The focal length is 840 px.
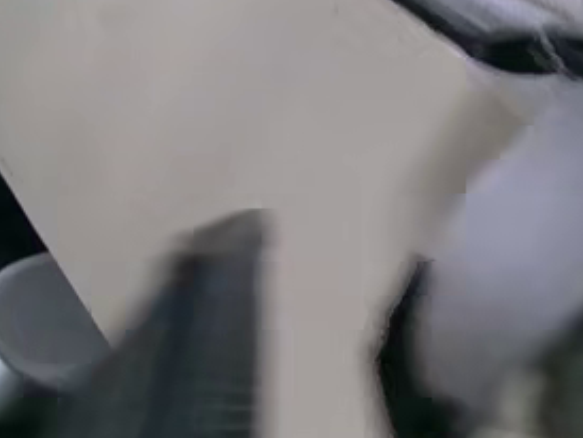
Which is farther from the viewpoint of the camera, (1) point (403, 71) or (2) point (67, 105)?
(2) point (67, 105)

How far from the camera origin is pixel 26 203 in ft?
0.797

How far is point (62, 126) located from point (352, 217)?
4.14 inches

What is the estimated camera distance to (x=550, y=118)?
6.5 cm

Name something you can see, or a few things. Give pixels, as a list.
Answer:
- white strap (522, 247)

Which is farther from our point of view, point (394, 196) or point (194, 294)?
point (394, 196)

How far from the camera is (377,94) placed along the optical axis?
0.591 ft

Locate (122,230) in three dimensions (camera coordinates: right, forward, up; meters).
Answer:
(-0.043, 0.215, -0.003)

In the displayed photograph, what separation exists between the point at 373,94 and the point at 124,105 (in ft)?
0.256

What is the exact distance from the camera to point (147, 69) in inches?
8.87

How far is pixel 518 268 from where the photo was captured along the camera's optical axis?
6.6 cm

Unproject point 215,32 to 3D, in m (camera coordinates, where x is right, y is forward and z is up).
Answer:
(-0.019, 0.213, 0.048)

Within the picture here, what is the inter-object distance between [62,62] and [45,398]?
0.598ft

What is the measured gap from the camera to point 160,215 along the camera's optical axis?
8.21 inches

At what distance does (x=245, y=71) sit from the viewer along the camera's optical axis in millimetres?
204

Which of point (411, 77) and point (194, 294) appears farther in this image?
point (411, 77)

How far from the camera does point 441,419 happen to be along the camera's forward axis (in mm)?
73
